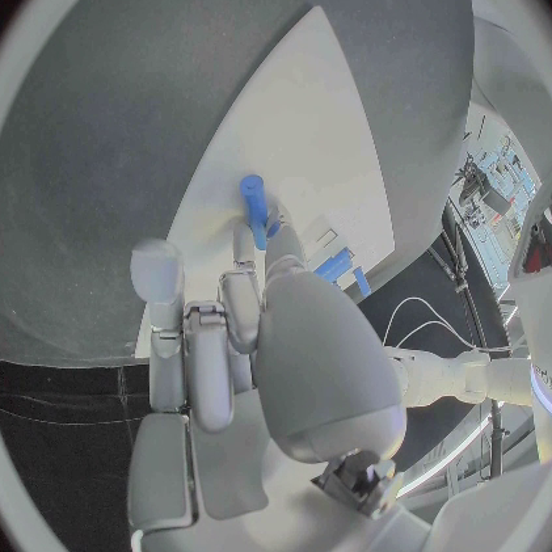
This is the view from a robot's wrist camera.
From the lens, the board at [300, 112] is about 3.2 in away.
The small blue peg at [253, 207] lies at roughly 4.3 in from the camera.
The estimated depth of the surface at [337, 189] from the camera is 5.5 in.
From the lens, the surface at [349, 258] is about 7.7 in away.
